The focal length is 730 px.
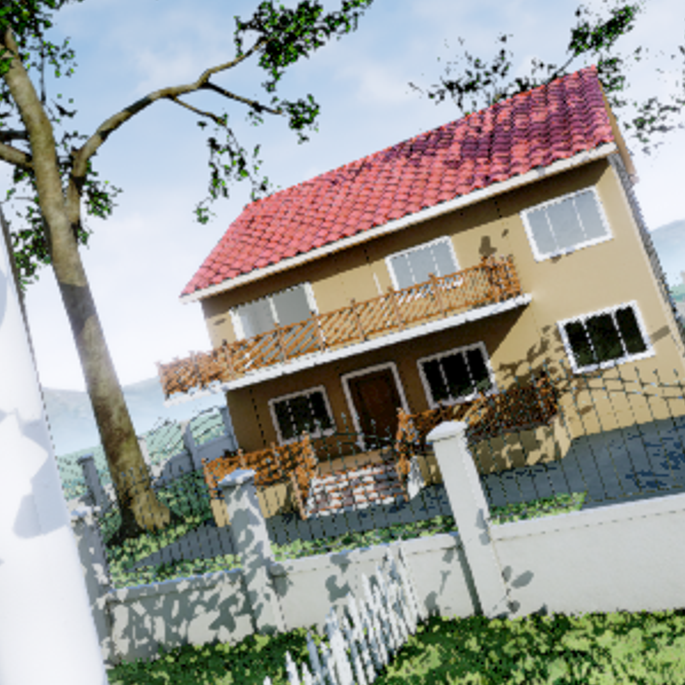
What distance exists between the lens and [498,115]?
2221 centimetres

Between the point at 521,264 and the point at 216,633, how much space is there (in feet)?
38.5

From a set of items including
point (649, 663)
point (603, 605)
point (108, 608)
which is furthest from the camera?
point (108, 608)

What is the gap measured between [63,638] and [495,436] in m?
16.7

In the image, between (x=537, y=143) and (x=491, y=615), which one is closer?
(x=491, y=615)

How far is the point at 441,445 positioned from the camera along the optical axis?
386 inches

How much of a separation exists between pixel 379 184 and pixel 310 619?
47.4 feet

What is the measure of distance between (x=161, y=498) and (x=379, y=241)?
14543mm

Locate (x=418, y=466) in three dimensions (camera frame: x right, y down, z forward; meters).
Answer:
(1.88, 2.89, 18.98)

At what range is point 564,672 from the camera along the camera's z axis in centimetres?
829

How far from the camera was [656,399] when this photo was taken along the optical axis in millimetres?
18311

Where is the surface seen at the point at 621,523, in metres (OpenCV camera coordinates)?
(3.29, 2.04, 9.11)

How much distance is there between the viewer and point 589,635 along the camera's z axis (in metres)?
8.91

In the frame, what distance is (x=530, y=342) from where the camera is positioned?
1938cm

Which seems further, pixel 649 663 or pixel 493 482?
pixel 493 482

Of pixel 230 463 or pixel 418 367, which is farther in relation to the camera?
pixel 230 463

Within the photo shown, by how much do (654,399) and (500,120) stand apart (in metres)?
9.30

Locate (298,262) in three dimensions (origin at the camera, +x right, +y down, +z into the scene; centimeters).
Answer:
(-127, -247, 2121)

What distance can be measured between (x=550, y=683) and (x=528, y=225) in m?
13.1

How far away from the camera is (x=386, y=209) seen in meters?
20.6

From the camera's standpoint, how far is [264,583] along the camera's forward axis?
11.2 metres

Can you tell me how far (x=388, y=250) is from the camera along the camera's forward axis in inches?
814

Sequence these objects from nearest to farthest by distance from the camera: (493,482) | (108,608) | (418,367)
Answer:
(108,608) → (493,482) → (418,367)
